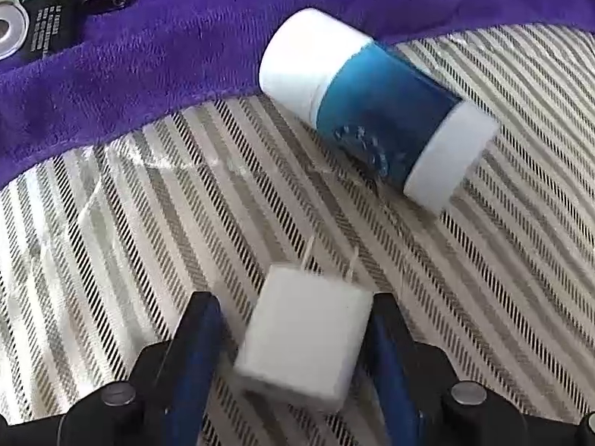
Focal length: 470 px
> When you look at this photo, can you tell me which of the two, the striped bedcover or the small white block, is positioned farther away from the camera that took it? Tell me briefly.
Farther: the striped bedcover
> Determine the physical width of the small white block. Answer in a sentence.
It measures about 0.026 m.
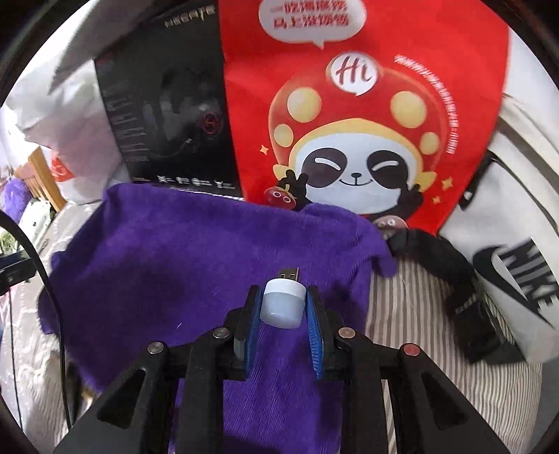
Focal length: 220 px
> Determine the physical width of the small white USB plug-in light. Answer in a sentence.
It measures about 0.022 m.
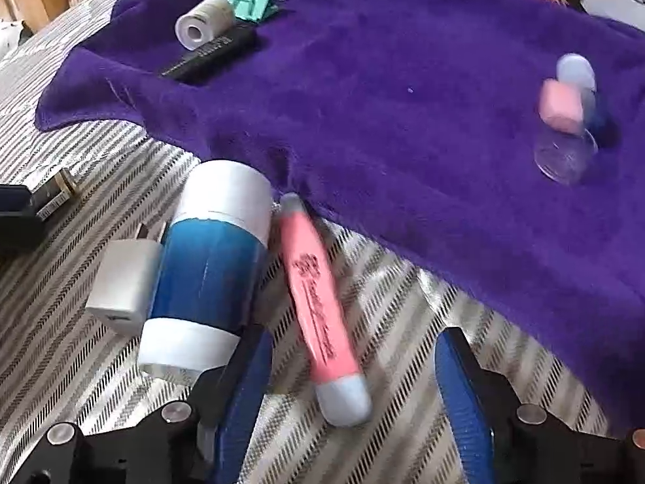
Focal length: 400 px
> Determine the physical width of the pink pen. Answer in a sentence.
It measures about 0.015 m.
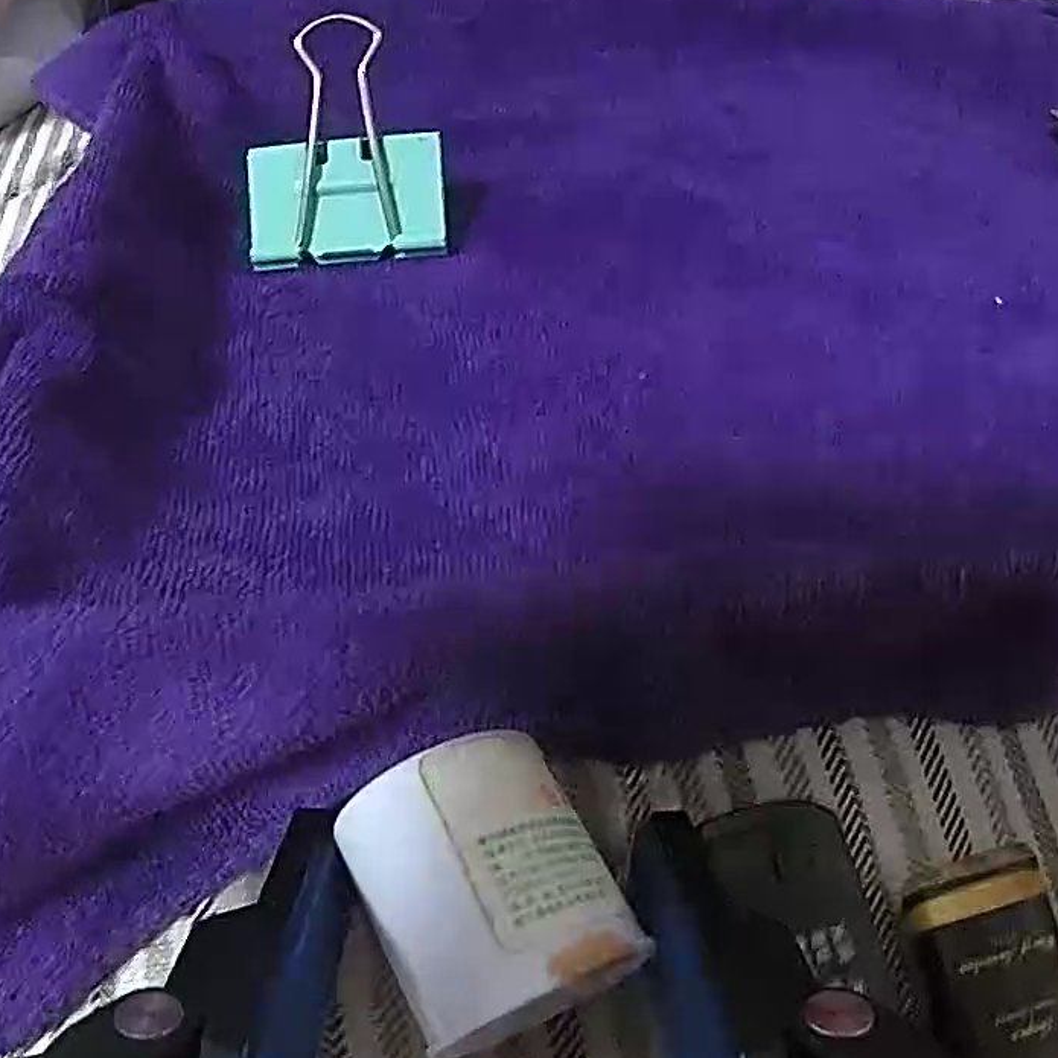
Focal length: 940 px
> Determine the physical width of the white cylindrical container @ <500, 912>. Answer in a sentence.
It measures about 0.026 m.
